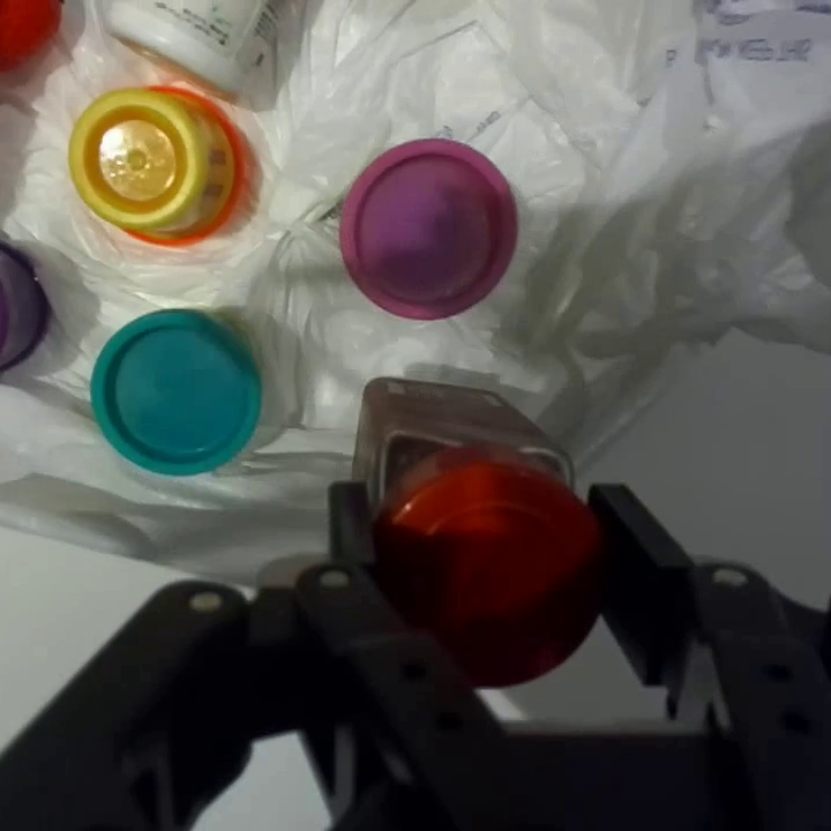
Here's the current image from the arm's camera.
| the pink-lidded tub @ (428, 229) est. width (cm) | 5.1 |
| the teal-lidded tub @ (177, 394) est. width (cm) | 5.1 |
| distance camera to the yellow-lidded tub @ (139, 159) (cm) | 23.5 |
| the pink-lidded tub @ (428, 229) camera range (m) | 0.246 |
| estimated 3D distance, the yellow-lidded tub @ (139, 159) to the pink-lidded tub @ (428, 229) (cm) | 8.4 |
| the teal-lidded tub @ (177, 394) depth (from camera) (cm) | 25.5 |
